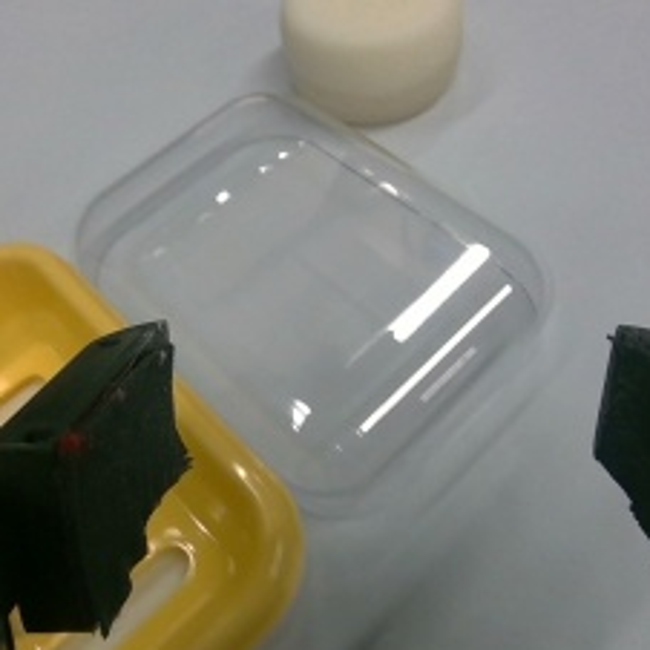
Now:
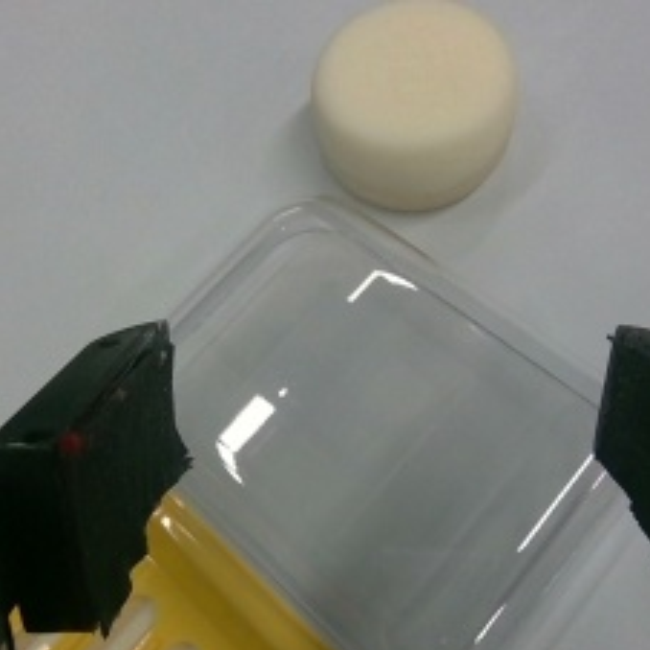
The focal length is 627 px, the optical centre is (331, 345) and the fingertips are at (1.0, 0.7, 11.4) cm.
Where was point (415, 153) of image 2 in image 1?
[364, 51]
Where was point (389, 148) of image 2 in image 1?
[341, 46]
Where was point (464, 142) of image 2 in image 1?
[412, 45]
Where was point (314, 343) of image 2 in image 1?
[265, 221]
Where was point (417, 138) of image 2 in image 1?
[366, 38]
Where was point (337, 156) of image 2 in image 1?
[298, 64]
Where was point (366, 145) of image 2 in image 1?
[320, 44]
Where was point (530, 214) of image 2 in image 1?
[475, 130]
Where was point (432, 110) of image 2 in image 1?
[383, 17]
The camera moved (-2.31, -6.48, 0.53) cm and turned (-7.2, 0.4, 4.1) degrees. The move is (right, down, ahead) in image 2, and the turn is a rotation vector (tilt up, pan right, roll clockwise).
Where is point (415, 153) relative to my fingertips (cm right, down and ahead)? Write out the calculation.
In image 1: (364, 51)
Lens distortion: small
With the camera's turn undone = (364, 51) rotated by (7.2, -0.4, -4.1) degrees = (336, -53)
Disparity in y = -53 - 153 = -206 px
Pixels from centre = -53 - 345 = -398 px
Depth = (focal length * move down - pixels from centre * move ahead) / disparity = (627 * (-6.48) - (-398) * 0.53) / (-206) = (-4062.96 - (-210.94)) / (-206) = -3852.02 / (-206) = 18.7 cm
Right of the camera = (x - centre x) * depth / focal length = (415 - 331) * 18.7 / 627 = 2.5 cm
Down from the camera = (y - centre y) * depth / focal length = (153 - 345) * 18.7 / 627 = -5.7 cm
Offset = (right, down, depth) - fingertips = (2.5, -5.7, 18.7) - (1.0, 0.7, 11.4) = (1.5, -6.4, 7.3) cm
If I closed now, would that point be between the fingertips? no
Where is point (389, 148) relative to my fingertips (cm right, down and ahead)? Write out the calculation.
In image 1: (341, 46)
Lens distortion: small
With the camera's turn undone = (341, 46) rotated by (7.2, -0.4, -4.1) degrees = (311, -57)
Disparity in y = -57 - 148 = -205 px
Pixels from centre = -57 - 345 = -402 px
Depth = (focal length * move down - pixels from centre * move ahead) / disparity = (627 * (-6.48) - (-402) * 0.53) / (-205) = (-4062.96 - (-213.06)) / (-205) = -3849.9 / (-205) = 18.8 cm
Right of the camera = (x - centre x) * depth / focal length = (389 - 331) * 18.8 / 627 = 1.7 cm
Down from the camera = (y - centre y) * depth / focal length = (148 - 345) * 18.8 / 627 = -5.9 cm
Offset = (right, down, depth) - fingertips = (1.7, -5.9, 18.8) - (1.0, 0.7, 11.4) = (0.7, -6.6, 7.4) cm
If I closed now, would that point be between the fingertips? no
